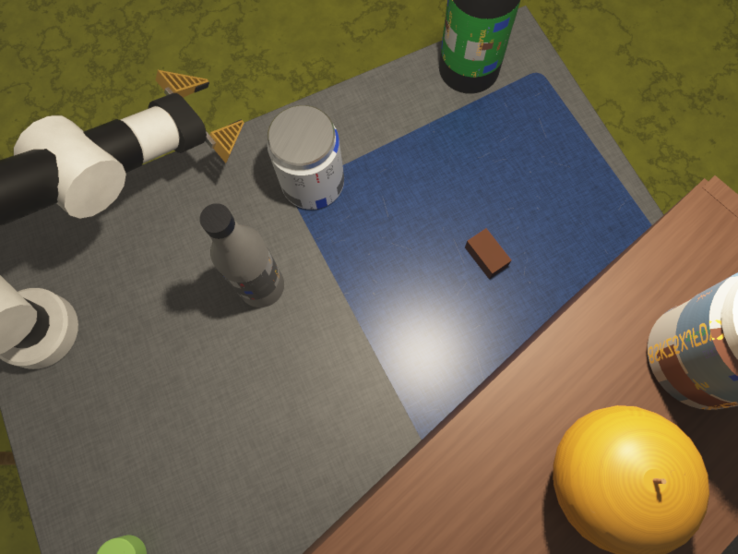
How much greater is the camera distance to the jar at (306, 156) than to the surface at (480, 488)? (Unit: centimetres) Reply in plain English.
Answer: Looks like 33cm.
Tell me the distance from the camera to the surface at (511, 13). (Unit: centimetres) Reply in plain English.
Answer: Around 74cm.
Which is the more faraway one, the bottle at (242, 258) or the block at (487, 253)? Reply in plain English.
Answer: The block, I'd say.
Could you check if the surface at (695, 493) is closer to the camera than 61cm?
Answer: yes
distance from camera to the surface at (75, 230)? (Unit: centimetres) Reply in plain English.
Answer: It's roughly 84cm from the lens.
